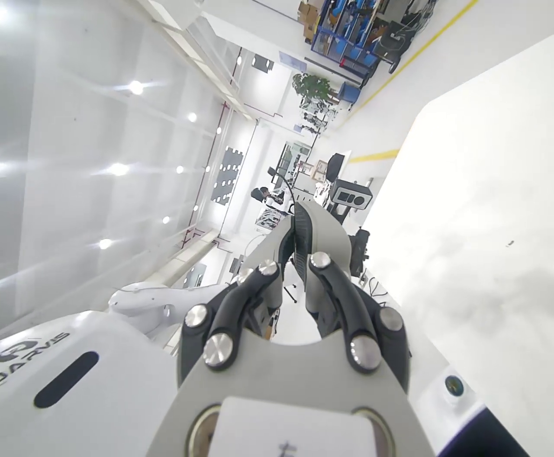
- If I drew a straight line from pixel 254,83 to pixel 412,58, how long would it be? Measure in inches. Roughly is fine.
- Roughly 211 inches.
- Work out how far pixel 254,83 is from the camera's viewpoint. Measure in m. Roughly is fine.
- 6.51 metres from the camera.
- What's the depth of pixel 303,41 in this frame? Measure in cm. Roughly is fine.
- About 398 centimetres.
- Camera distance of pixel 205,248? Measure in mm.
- It's 6809 millimetres away.
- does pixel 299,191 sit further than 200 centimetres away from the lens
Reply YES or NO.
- YES
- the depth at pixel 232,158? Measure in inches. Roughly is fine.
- The depth is 276 inches.
